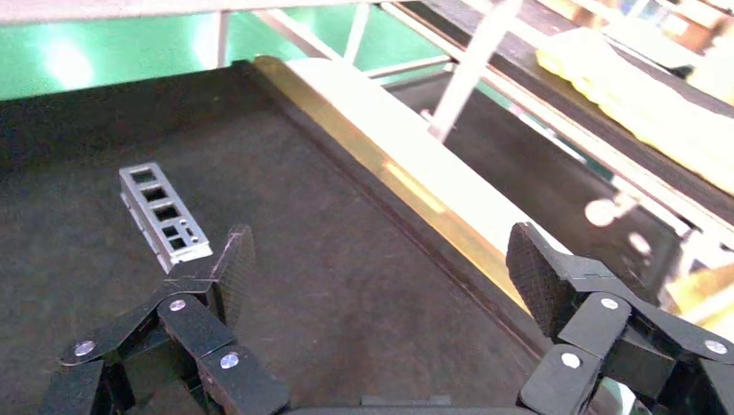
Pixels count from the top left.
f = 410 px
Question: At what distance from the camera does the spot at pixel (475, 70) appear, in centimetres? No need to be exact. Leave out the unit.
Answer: 69

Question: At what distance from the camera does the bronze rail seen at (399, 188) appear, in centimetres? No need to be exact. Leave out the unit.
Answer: 42

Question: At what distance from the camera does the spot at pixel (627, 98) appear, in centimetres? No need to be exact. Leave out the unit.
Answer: 81

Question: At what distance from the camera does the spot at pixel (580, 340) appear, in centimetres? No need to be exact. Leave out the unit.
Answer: 9

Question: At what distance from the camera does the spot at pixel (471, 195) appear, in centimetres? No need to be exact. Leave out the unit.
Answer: 52

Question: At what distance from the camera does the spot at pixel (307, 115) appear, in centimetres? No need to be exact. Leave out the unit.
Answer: 45

